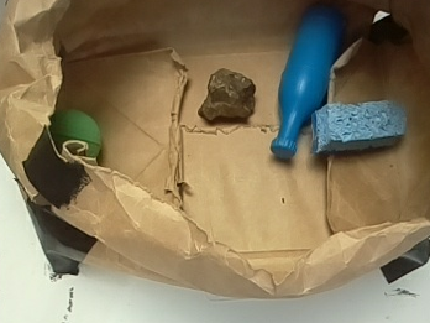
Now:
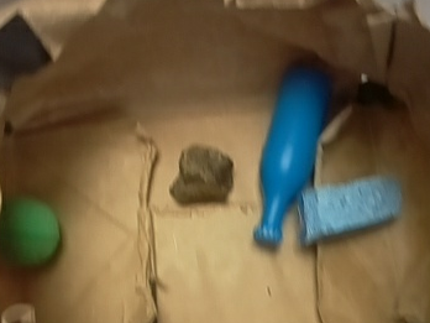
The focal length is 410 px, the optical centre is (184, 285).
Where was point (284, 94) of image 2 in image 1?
[303, 28]
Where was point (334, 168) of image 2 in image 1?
[346, 95]
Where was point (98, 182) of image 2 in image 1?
[136, 102]
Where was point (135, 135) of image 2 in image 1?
[170, 62]
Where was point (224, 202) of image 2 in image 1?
[246, 123]
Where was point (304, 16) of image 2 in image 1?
out of view
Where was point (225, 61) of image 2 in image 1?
[251, 1]
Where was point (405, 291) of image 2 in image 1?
[408, 204]
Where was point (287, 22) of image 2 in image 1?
out of view
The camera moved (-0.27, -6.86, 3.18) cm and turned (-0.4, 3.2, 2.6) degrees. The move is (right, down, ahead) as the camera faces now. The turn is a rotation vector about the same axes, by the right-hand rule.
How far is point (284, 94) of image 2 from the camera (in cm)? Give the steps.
In image 1: (303, 28)
Lens distortion: too large to triangulate
Depth by eye ≈ 24.9 cm
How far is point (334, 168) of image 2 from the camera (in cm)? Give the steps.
In image 1: (346, 95)
Lens distortion: too large to triangulate
Depth by eye ≈ 26.3 cm
